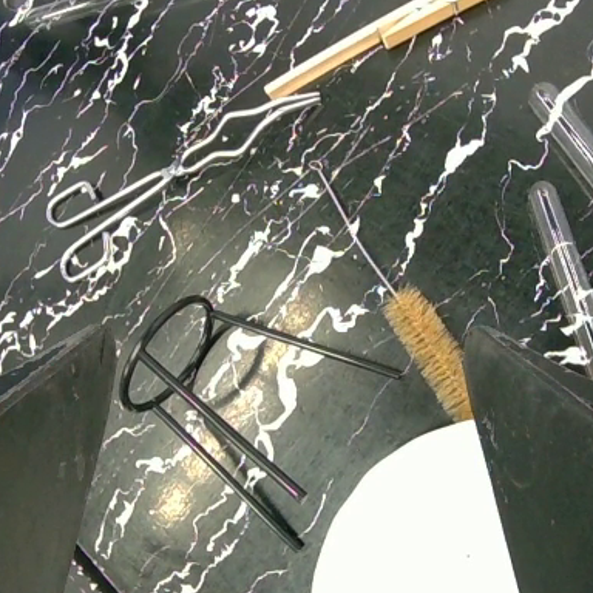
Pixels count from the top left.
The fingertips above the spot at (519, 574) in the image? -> yes
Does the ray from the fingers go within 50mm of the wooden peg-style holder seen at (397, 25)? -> no
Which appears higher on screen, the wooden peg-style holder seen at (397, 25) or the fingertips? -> the wooden peg-style holder seen at (397, 25)
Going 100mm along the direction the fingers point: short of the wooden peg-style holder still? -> yes
